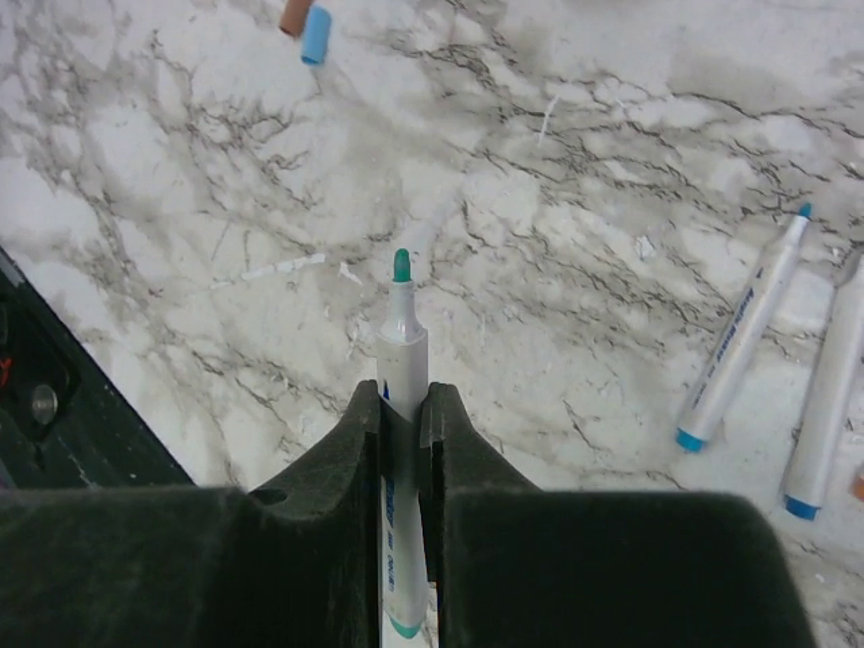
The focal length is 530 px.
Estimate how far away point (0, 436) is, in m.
0.423
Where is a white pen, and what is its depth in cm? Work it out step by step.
Pixel: (716, 388)
Edges: (683, 448), (809, 204)
Size in the image = √((809 − 683)² + (448 − 204)²) = 275 px
True size ≈ 11.1 cm
Depth = focal length × true size / size in the image = 530 × 11.1 / 275 = 21.4 cm
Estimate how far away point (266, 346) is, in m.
0.324
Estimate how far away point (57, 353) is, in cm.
39.7
